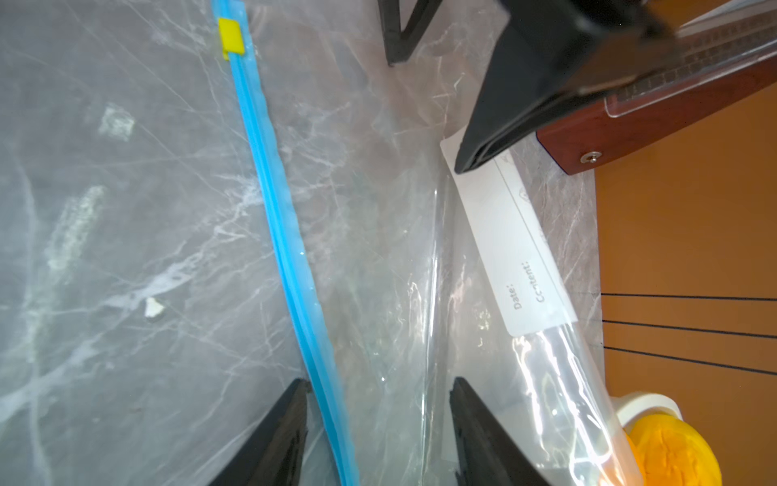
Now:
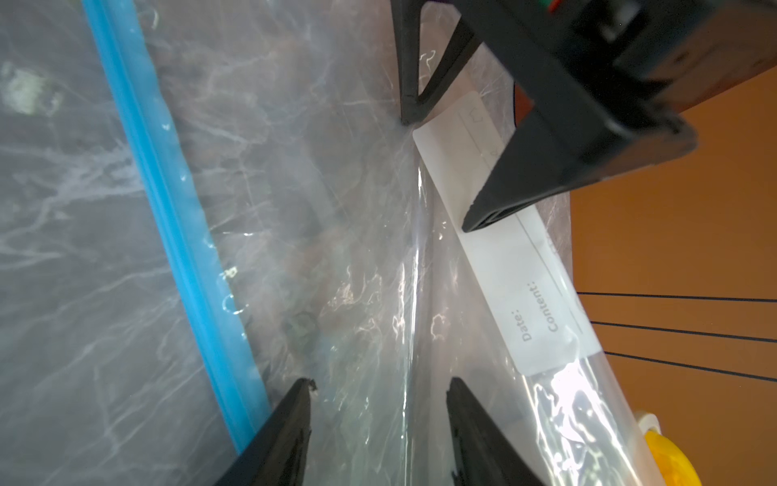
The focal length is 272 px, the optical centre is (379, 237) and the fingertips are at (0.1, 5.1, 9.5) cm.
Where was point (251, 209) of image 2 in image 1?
[337, 211]
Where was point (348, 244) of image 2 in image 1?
[397, 238]
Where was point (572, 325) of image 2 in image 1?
[555, 296]
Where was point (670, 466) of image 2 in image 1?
[684, 443]
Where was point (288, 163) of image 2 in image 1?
[359, 178]
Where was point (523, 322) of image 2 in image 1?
[515, 294]
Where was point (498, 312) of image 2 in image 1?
[496, 286]
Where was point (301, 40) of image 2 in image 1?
[365, 91]
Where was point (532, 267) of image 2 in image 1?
[525, 247]
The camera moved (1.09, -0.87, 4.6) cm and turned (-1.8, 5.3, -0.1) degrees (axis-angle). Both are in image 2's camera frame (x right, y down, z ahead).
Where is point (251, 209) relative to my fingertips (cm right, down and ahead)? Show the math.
In image 1: (337, 211)
Lens distortion: small
Without the rotation = (337, 211) rotated by (1.8, -5.3, 0.1) degrees = (311, 202)
Disparity in x = 311 − 251 = 60 px
Pixels from centre = 311 − 379 = -68 px
Depth = (focal length × move right − pixels from centre × move ahead) / disparity = (272 × 1.09 − (-68) × 4.6) / 60 = (296.48 − (-312.8)) / 60 = 609.28 / 60 = 10.2 cm
Right of the camera = (x − centre x) × depth / focal length = (251 − 379) × 10.2 / 272 = -4.8 cm
Down from the camera = (y − centre y) × depth / focal length = (209 − 237) × 10.2 / 272 = -1.0 cm
From the fingertips = (right, down, depth) − fingertips = (-4.8, -1.0, 10.2) − (0.1, 5.1, 9.5) = (-4.9, -6.1, 0.7) cm
Would the fingertips close on that exact spot? no
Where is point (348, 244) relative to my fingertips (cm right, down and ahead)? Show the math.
In image 1: (397, 238)
Lens distortion: small
Without the rotation = (397, 238) rotated by (1.8, -5.3, 0.1) degrees = (372, 229)
Disparity in x = 372 − 348 = 24 px
Pixels from centre = 372 − 379 = -7 px
Depth = (focal length × move right − pixels from centre × move ahead) / disparity = (272 × 1.09 − (-7) × 4.6) / 24 = (296.48 − (-32.2)) / 24 = 328.68 / 24 = 13.7 cm
Right of the camera = (x − centre x) × depth / focal length = (348 − 379) × 13.7 / 272 = -1.6 cm
Down from the camera = (y − centre y) × depth / focal length = (244 − 237) × 13.7 / 272 = 0.4 cm
From the fingertips = (right, down, depth) − fingertips = (-1.6, 0.4, 13.7) − (0.1, 5.1, 9.5) = (-1.7, -4.7, 4.2) cm
Would the fingertips close on that exact spot? no
